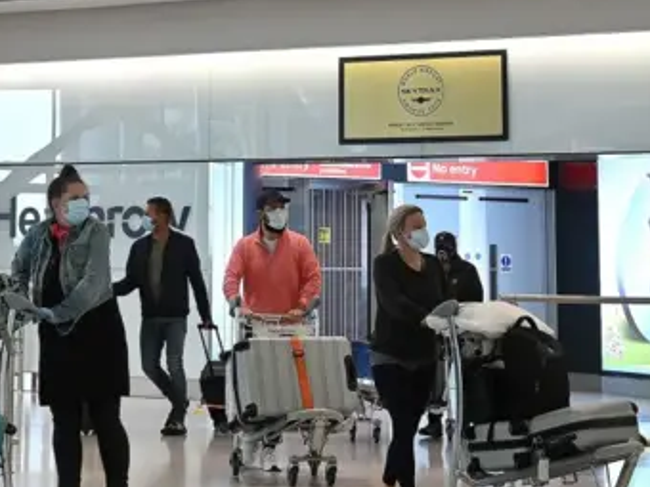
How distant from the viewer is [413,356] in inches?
243

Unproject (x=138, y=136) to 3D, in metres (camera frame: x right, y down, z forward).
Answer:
(-1.81, -1.04, 12.94)

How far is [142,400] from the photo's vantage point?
12.7 meters

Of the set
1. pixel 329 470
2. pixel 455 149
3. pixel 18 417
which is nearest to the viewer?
pixel 329 470

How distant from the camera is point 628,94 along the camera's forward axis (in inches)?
438

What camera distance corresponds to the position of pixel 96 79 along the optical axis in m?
13.1

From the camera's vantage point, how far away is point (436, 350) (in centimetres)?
628

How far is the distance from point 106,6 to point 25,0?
0.83 metres

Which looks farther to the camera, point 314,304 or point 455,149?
point 455,149

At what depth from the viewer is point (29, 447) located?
9018mm

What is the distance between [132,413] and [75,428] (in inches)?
212

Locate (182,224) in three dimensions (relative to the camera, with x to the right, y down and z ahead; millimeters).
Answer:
(-1370, -185, 12793)

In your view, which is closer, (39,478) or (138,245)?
(39,478)

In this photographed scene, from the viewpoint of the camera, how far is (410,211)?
20.7 ft

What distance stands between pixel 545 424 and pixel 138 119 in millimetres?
7824

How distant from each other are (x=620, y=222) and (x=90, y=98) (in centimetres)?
537

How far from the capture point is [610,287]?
1301 cm

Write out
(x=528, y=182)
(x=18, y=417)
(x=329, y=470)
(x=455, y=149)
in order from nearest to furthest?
(x=329, y=470)
(x=18, y=417)
(x=455, y=149)
(x=528, y=182)

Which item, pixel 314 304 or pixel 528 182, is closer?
pixel 314 304

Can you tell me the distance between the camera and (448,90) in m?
11.7

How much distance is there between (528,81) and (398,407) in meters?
5.87

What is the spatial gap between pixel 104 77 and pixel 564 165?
5088mm

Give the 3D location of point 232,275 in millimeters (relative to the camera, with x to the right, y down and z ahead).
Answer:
(-606, 212, 8686)
